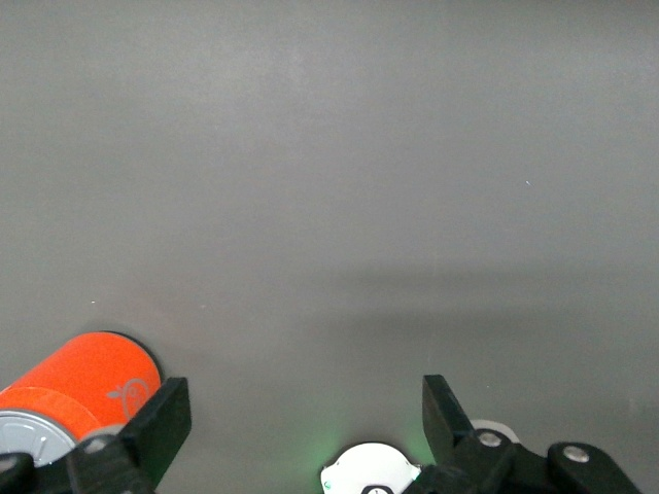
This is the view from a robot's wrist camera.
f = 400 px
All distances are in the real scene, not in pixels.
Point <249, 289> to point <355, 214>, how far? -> 210 mm
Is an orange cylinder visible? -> Yes
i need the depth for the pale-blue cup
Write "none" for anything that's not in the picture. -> none
